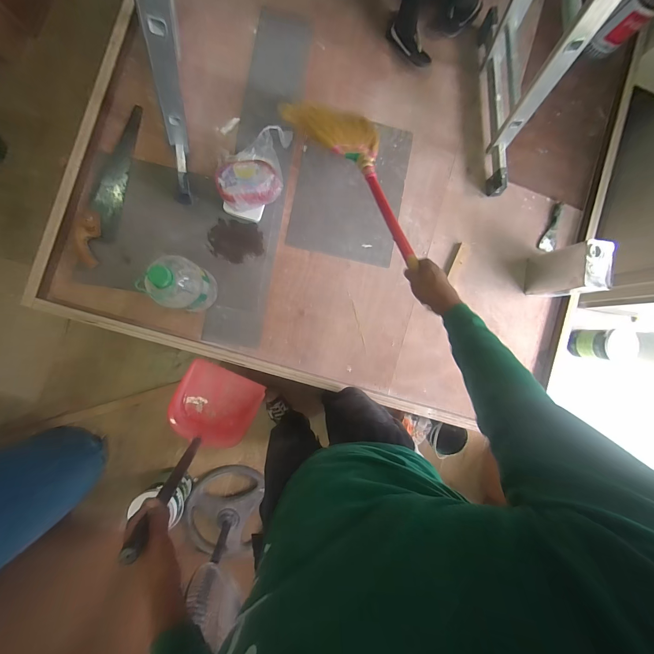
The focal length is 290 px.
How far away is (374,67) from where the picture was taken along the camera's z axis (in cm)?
114.9

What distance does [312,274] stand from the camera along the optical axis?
1068mm

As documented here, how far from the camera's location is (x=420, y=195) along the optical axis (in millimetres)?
1112

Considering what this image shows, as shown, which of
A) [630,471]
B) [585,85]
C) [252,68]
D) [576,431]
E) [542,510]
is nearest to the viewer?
[542,510]

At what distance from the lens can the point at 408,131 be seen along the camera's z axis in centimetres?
111.8

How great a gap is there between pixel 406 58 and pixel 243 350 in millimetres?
1288

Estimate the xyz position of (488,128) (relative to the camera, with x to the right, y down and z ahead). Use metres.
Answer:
(0.633, -0.782, 1.134)

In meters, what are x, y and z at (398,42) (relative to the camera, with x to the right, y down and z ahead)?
(0.274, -1.094, 1.112)

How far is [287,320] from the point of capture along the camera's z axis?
105.3cm

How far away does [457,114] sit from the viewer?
1140mm

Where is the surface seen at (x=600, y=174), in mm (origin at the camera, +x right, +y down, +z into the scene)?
(1133, -632, 1198)

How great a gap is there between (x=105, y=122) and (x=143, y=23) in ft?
1.894

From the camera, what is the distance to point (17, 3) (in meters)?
1.279

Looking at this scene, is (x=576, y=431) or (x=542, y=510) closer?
(x=542, y=510)

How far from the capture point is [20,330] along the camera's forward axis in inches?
46.90

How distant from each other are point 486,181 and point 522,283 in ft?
1.423

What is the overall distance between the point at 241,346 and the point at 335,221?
57.1 centimetres

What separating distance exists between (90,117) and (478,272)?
1.486 metres

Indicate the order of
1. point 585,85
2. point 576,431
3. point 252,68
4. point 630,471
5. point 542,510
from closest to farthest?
point 542,510 < point 630,471 < point 576,431 < point 252,68 < point 585,85

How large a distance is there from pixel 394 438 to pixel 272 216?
847mm

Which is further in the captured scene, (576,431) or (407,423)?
(407,423)

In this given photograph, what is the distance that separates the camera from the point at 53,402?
125.7 centimetres

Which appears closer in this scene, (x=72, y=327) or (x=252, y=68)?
(x=252, y=68)
